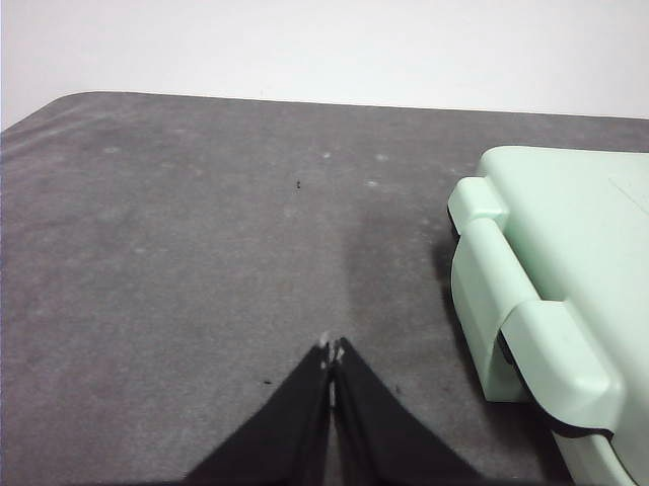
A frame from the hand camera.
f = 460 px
[INFO] more distant: the spot at (x=460, y=285) or the spot at (x=613, y=107): The spot at (x=613, y=107).
[INFO] more distant: the spot at (x=185, y=389) or the spot at (x=40, y=123): The spot at (x=40, y=123).
[INFO] more distant: the spot at (x=428, y=188) or the spot at (x=207, y=75): The spot at (x=207, y=75).
[INFO] depth of the spot at (x=154, y=95): 0.674 m.
[INFO] real distance the spot at (x=185, y=389) to the spot at (x=460, y=285): 0.167 m.
